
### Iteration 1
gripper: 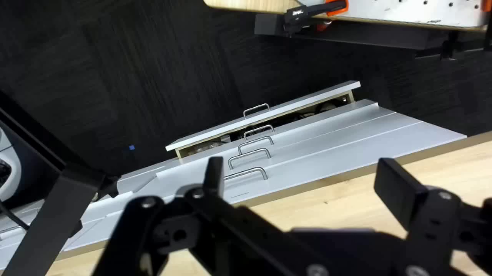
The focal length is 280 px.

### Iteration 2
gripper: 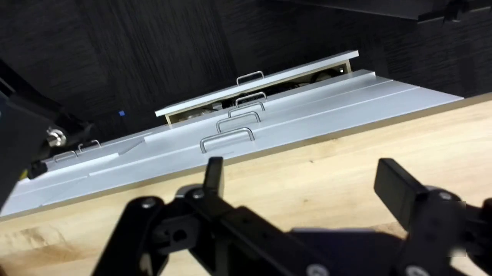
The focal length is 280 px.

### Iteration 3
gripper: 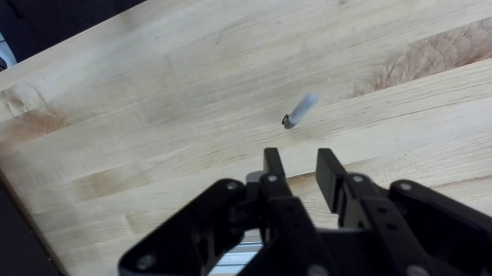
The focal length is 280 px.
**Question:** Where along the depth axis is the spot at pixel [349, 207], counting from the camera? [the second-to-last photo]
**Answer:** It's roughly 0.43 m from the lens.

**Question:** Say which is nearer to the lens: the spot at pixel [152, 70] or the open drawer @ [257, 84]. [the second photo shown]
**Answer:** the open drawer @ [257, 84]

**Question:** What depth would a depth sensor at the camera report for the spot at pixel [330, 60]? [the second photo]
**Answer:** Somewhere near 0.97 m.

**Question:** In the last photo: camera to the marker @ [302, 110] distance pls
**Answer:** The marker @ [302, 110] sits about 0.35 m away.

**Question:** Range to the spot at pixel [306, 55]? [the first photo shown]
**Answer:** About 1.21 m from the camera.

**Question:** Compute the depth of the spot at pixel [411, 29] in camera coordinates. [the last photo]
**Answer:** 0.31 m or so.

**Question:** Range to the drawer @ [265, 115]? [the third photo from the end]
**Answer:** I'd estimate 1.06 m.

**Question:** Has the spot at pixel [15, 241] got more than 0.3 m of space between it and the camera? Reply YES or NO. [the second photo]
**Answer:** YES.

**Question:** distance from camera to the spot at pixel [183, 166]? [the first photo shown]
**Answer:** Roughly 0.96 m.

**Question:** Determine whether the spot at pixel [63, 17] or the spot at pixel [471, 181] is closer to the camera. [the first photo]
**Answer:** the spot at pixel [471, 181]

